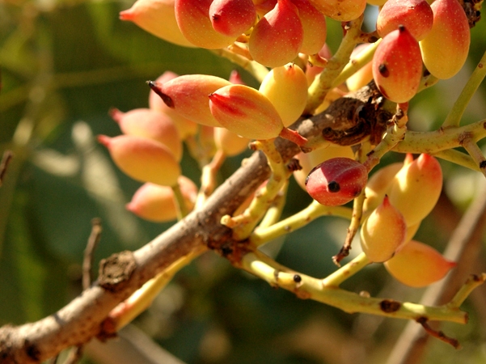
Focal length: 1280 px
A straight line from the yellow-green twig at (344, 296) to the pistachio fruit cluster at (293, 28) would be 5.6 centimeters long.
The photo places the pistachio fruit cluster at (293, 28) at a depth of 25.4 centimeters.
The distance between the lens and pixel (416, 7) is 25.0 centimeters.
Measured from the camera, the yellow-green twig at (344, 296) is 26.3 centimeters away.
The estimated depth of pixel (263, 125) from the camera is 25.2 centimeters.
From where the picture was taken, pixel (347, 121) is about 26.6 centimeters away.
